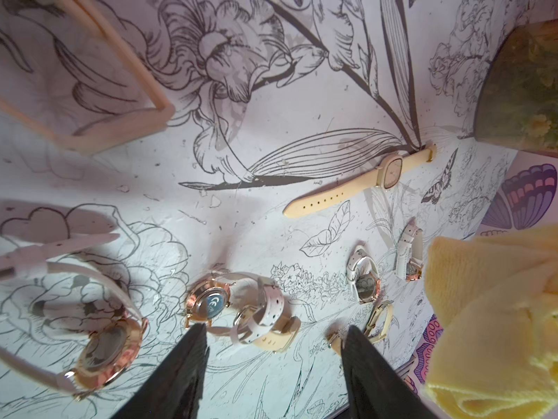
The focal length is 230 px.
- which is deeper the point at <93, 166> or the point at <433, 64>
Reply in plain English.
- Given the point at <93, 166> and the point at <433, 64>, the farther one from the lens is the point at <433, 64>.
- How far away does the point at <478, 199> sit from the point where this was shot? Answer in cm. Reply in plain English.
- The photo places the point at <478, 199> at a depth of 49.7 centimeters.
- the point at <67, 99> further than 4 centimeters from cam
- yes
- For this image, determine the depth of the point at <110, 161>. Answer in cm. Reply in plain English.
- From where the picture was taken, the point at <110, 161> is about 10.6 centimeters away.
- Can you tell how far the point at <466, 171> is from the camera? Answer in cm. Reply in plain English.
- The point at <466, 171> lies at roughly 39.3 centimeters from the camera.
